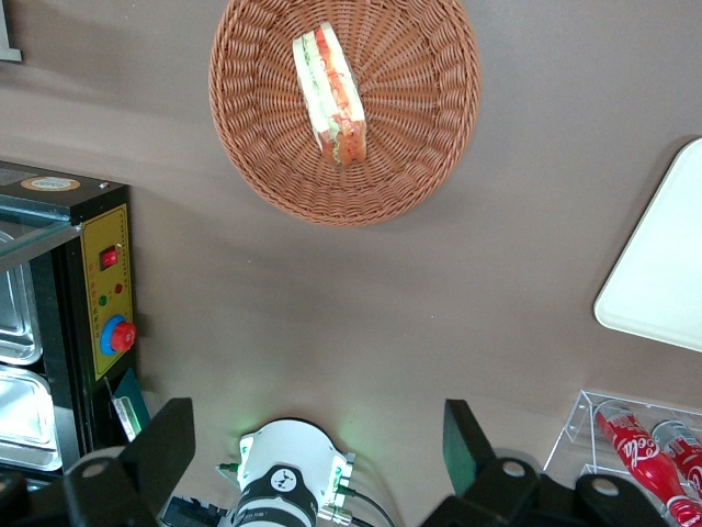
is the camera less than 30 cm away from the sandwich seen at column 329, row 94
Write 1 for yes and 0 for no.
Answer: 0
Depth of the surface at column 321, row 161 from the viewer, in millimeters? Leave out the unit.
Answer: 528
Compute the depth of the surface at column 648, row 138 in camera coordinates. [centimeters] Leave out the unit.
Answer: 49.6
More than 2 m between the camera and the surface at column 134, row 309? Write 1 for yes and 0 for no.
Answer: 0
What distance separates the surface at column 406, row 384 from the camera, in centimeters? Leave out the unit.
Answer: 67.0
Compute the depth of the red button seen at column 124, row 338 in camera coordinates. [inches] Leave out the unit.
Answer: 23.5
